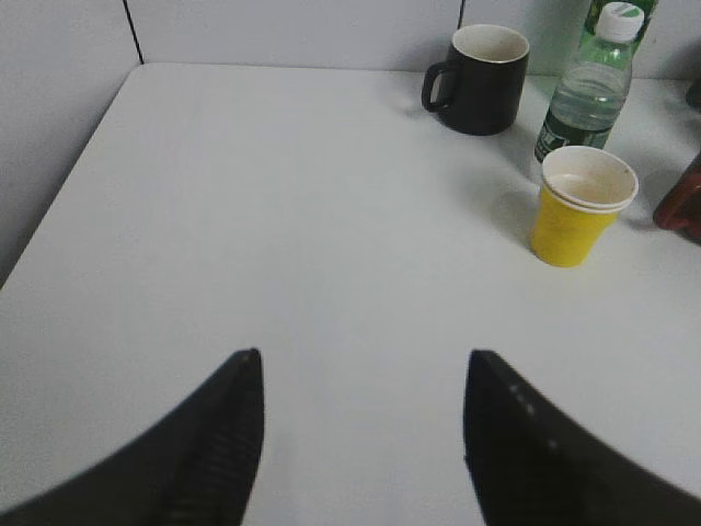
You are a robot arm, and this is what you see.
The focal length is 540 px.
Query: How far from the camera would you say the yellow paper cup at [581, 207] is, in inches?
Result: It's roughly 16.1 inches from the lens.
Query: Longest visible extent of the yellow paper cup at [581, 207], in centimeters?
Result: Somewhere around 9.8 centimeters.
